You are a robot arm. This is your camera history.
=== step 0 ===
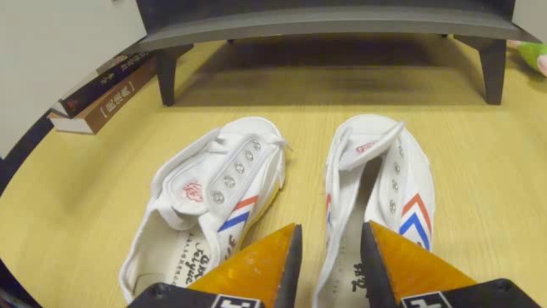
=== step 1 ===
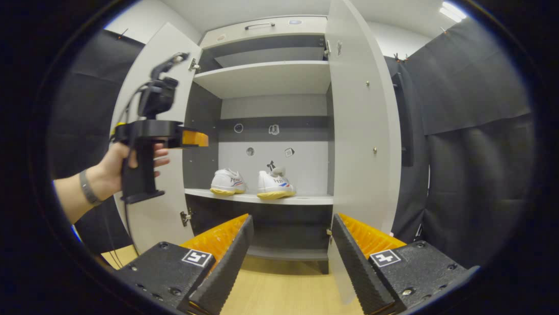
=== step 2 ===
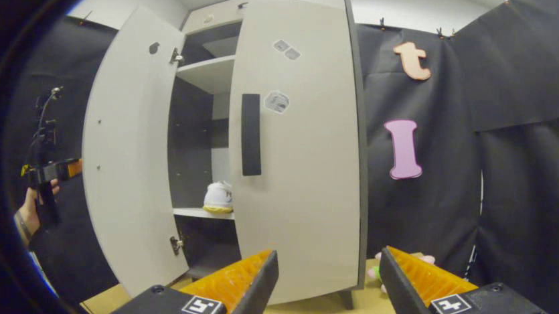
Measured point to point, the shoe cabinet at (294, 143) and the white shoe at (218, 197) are 229mm apart.
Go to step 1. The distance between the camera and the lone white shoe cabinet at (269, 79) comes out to 527mm.
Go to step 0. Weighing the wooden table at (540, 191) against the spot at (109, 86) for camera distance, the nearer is the wooden table at (540, 191).
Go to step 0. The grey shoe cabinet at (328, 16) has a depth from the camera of 231mm.
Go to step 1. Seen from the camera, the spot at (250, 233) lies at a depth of 137mm.
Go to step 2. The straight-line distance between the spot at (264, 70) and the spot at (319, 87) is 120mm.
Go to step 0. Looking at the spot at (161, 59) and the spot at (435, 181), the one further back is the spot at (161, 59).
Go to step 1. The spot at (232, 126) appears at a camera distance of 728mm.
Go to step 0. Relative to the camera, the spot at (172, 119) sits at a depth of 364mm.
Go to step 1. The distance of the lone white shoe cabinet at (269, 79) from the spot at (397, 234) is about 1314mm.
